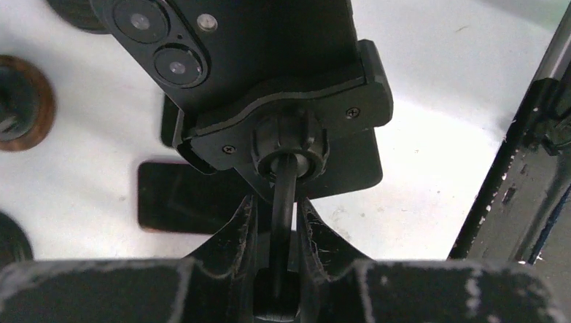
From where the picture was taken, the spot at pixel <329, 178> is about 171 millimeters away.
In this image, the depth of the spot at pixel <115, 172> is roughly 312 millimeters.
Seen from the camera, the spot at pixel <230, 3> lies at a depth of 94 millimeters.
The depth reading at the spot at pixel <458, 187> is 299 millimeters.
